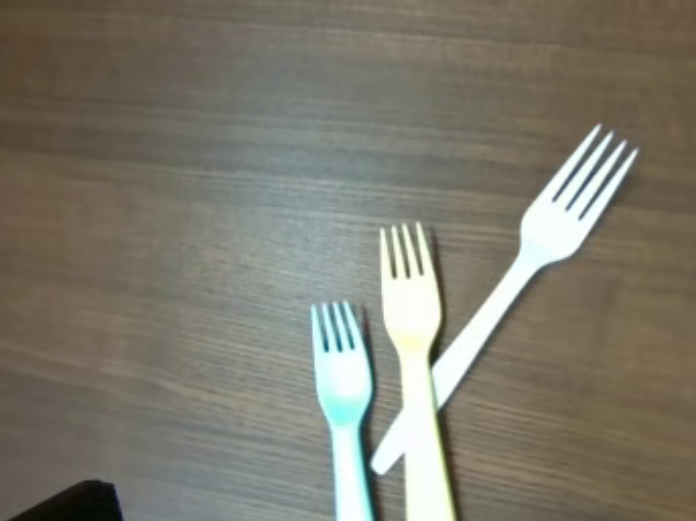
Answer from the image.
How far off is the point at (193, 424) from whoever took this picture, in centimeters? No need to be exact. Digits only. 33
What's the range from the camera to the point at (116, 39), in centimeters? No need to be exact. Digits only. 35
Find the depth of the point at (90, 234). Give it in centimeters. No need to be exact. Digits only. 35
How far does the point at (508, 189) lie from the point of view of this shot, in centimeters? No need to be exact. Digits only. 29
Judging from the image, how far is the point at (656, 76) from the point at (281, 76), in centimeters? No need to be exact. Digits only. 17
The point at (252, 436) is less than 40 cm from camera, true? Yes
